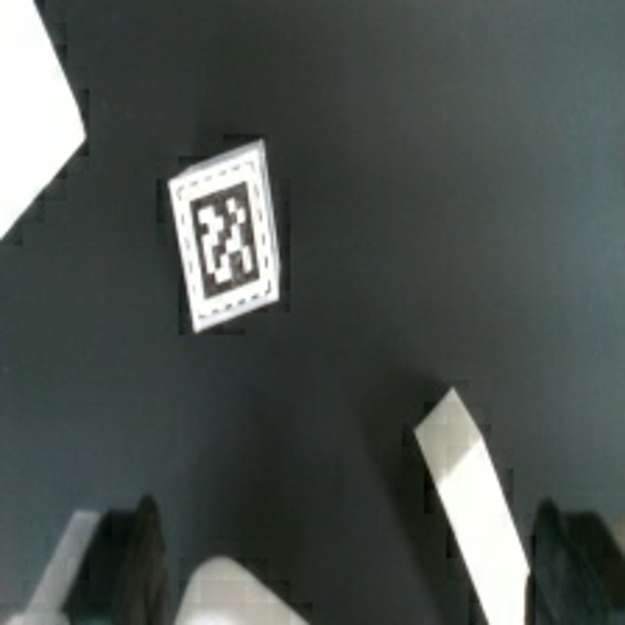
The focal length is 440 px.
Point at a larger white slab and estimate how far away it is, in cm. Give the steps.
Location: (453, 450)
Edge pixels: (449, 522), (503, 501)
Apparent span = sqrt((503 - 449)**2 + (522 - 501)**2) = 58 px
True span ~ 2.2 cm
Depth = focal length * true span / apparent span = 440 * 2.2 / 58 = 16.7 cm
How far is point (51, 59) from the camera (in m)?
0.169
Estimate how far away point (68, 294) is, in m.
0.182
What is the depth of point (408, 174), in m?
0.184
